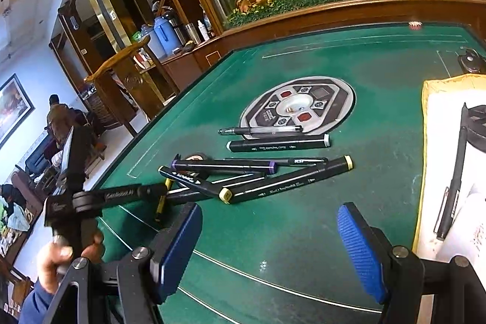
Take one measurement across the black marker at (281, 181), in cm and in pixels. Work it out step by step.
Actual size ≈ 13.7 cm
Edges: (232, 196), (352, 162)
Apparent size = sqrt((352 - 232)^2 + (196 - 162)^2) = 125 px
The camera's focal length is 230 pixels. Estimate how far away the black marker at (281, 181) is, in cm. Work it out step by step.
Depth = focal length * actual size / apparent size = 230 * 13.7 / 125 = 25.2 cm
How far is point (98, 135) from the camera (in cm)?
333.7
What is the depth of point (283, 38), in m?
0.71
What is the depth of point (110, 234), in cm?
28.3
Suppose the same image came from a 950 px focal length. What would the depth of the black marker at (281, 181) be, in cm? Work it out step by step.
Depth = focal length * actual size / apparent size = 950 * 13.7 / 125 = 104.1 cm
